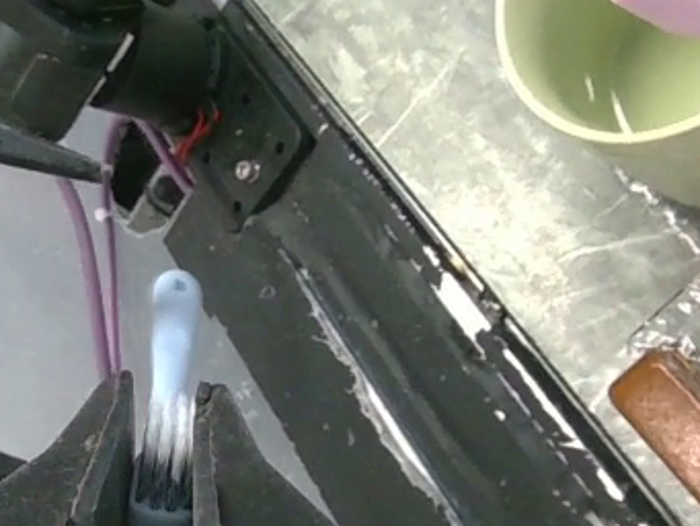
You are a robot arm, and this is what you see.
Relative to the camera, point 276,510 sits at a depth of 88 millimeters.
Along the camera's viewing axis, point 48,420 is 583 millimeters out.
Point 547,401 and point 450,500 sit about 59 millimeters from each other.
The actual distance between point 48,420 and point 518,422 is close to 351 millimeters.
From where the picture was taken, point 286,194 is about 459 millimeters away.
